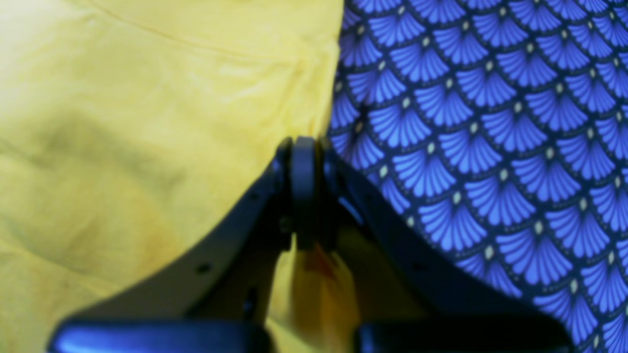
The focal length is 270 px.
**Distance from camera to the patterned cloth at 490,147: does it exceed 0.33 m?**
no

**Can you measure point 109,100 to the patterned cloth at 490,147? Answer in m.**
0.205 m

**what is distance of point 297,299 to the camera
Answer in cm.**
10.9 cm

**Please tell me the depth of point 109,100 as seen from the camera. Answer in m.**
0.147 m

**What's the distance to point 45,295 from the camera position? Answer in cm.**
12.3 cm

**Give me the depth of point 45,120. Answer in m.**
0.144 m

